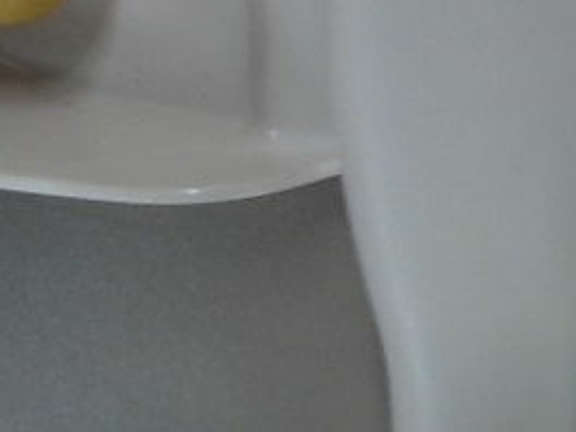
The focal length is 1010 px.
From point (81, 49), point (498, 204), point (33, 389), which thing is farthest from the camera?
point (33, 389)

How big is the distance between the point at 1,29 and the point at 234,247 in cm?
7.8

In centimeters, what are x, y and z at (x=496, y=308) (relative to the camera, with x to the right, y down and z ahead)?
(2.1, 1.0, 10.3)

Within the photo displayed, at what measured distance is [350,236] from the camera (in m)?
0.222

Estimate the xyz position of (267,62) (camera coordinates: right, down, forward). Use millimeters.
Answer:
(-4, -33, 215)

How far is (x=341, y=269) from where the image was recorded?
0.225 meters

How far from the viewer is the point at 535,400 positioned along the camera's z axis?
106 millimetres

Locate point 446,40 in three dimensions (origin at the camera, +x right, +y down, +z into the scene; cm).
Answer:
(1.5, -1.7, 9.5)

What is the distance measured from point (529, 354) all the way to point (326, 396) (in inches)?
5.31

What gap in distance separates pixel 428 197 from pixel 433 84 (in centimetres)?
1.2

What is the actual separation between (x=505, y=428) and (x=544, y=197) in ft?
0.084

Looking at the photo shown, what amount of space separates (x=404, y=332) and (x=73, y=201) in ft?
0.539

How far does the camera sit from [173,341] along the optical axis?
25.3cm

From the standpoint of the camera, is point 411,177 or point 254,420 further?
point 254,420

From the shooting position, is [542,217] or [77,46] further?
[77,46]

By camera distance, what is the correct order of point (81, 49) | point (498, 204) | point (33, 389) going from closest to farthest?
1. point (498, 204)
2. point (81, 49)
3. point (33, 389)

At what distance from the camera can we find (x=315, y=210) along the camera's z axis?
0.222 m

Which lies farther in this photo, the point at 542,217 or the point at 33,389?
the point at 33,389

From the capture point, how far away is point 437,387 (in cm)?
10.7

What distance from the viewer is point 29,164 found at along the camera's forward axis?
0.217 meters

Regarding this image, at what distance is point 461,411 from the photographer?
107 millimetres

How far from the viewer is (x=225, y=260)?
9.40 inches

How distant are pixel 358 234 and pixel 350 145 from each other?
0.034 ft
